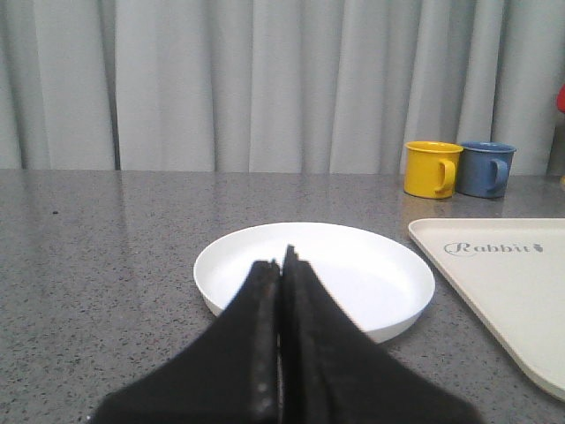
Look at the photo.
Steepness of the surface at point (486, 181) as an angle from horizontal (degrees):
82 degrees
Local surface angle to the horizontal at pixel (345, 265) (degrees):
8 degrees
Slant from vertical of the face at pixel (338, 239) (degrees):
55 degrees
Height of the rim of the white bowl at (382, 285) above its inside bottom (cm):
1.9 cm
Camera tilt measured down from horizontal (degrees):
19 degrees
